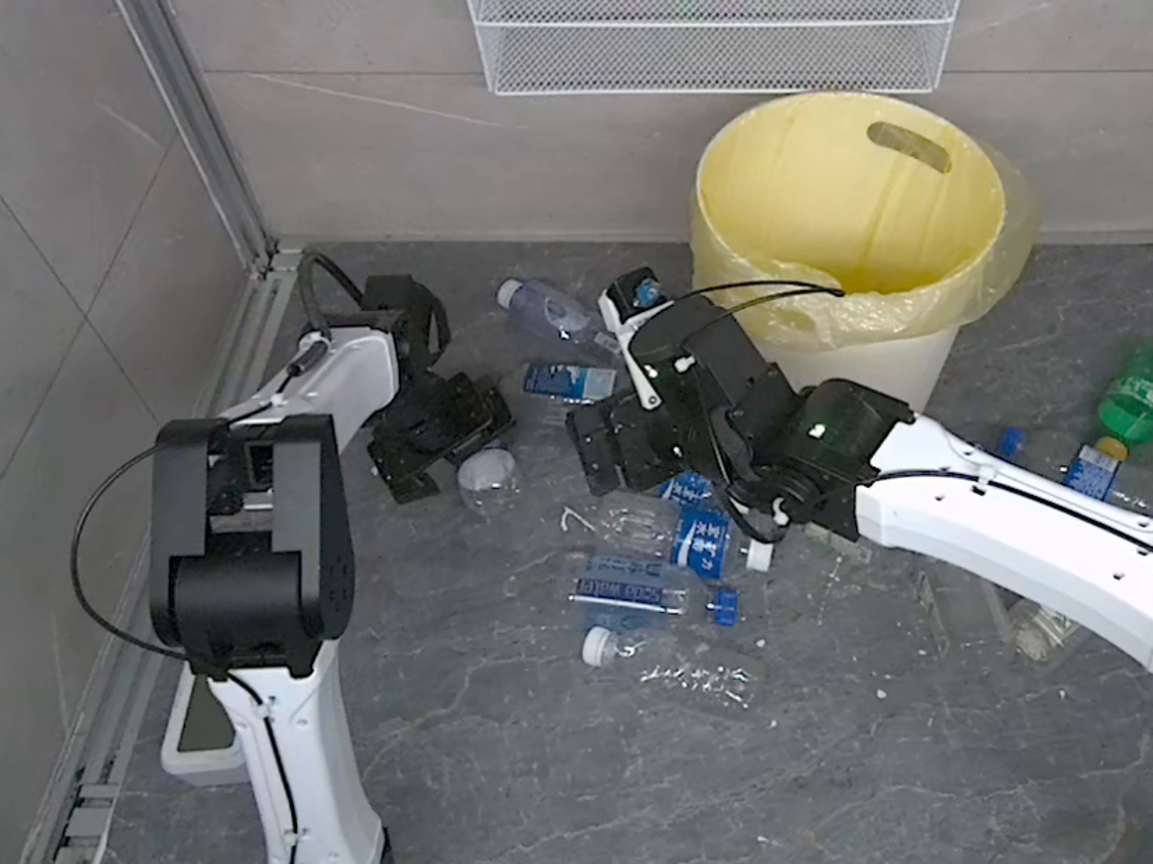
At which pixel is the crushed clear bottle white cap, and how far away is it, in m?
(602, 648), 0.880 m
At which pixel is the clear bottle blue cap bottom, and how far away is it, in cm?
(614, 579), 88.5 cm
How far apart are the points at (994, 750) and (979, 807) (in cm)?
4.9
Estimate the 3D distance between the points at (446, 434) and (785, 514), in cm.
43.1
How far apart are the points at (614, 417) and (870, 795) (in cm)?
40.1
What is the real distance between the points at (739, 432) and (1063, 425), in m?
0.595
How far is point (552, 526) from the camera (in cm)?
98.7
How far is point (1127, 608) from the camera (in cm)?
48.1
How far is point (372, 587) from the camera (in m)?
0.950
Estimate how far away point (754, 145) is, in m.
0.953
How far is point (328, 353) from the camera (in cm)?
68.7
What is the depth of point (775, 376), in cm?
61.5
